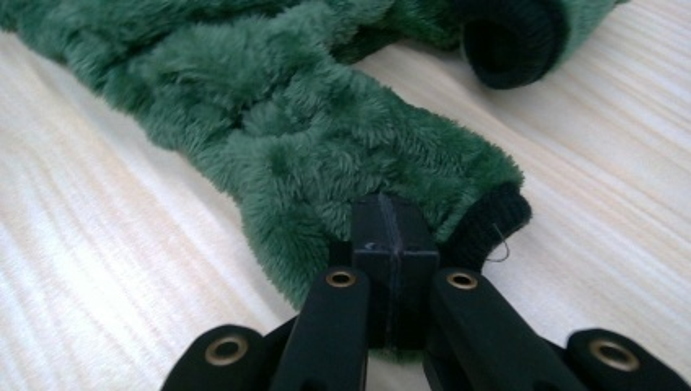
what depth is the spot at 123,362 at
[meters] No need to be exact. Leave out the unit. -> 0.10
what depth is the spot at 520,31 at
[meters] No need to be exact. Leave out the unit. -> 0.12
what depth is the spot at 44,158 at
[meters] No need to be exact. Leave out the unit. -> 0.13
